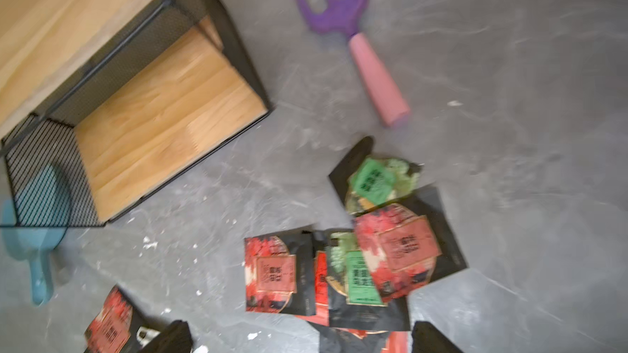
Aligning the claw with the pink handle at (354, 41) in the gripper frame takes 0.060 m to the right and 0.115 m up.
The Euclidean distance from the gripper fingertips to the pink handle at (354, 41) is 0.273 m.
